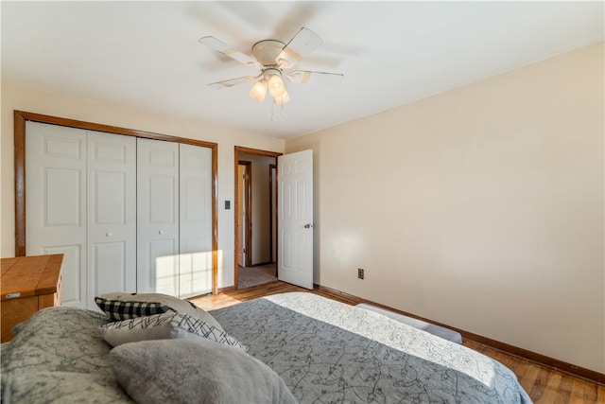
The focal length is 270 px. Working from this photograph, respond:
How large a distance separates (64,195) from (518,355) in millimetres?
4294

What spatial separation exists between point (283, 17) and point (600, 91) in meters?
2.17

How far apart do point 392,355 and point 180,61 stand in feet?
7.59

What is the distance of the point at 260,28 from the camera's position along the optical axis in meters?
1.67

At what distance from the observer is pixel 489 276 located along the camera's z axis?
2332 mm

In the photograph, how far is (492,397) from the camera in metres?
0.96

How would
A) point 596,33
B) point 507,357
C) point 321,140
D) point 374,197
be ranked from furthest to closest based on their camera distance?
point 321,140 > point 374,197 > point 507,357 > point 596,33

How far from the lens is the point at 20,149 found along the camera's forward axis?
2.43 m

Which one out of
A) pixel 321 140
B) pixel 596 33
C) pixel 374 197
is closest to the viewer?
pixel 596 33

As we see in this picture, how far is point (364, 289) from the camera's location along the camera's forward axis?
333 centimetres

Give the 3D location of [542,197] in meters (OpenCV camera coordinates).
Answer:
(1.81, -0.04, 2.06)

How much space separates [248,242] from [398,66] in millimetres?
4319

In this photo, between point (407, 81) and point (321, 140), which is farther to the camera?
point (321, 140)

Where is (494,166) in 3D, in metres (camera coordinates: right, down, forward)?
(1.62, -0.30, 2.29)

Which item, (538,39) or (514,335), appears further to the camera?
(514,335)

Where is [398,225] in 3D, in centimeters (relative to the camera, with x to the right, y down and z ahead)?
(105, 26, 298)

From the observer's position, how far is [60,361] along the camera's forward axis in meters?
0.72

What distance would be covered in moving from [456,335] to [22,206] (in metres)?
3.70

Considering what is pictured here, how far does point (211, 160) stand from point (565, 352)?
3953 mm

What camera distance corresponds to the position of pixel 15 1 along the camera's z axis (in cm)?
143

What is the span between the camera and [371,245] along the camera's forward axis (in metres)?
3.24

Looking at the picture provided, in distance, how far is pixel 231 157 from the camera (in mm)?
3861
